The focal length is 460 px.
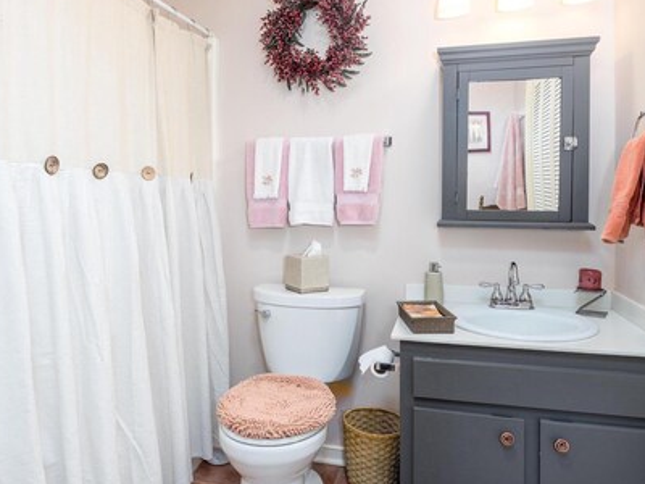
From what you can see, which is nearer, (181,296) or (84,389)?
(84,389)

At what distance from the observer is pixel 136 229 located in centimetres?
161

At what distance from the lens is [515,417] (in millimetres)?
1424

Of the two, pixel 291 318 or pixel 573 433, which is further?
pixel 291 318

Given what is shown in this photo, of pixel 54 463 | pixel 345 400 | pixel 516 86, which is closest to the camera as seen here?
pixel 54 463

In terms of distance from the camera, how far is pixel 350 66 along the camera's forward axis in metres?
1.92

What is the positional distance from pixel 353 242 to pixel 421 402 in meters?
0.75

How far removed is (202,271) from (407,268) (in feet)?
2.85

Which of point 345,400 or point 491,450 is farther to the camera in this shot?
point 345,400

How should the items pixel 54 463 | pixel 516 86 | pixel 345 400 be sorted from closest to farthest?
1. pixel 54 463
2. pixel 516 86
3. pixel 345 400

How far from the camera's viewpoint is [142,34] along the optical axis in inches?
64.1

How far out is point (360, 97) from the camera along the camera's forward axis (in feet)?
6.42

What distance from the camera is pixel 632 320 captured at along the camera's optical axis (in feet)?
5.24

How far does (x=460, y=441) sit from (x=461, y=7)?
59.5 inches

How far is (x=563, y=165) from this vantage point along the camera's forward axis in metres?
1.71

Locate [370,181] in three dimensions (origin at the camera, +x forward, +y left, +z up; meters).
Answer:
(1.92, -0.20, 0.26)

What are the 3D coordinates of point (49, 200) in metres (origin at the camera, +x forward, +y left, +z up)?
(1.22, 0.73, 0.11)

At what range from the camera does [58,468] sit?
4.18ft

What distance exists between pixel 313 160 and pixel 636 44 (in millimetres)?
1235

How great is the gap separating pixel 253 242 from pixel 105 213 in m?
0.80

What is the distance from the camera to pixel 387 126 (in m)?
1.94

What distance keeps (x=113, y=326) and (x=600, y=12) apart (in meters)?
2.08

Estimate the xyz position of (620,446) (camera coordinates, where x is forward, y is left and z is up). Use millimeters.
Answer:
(1345, -838, -570)
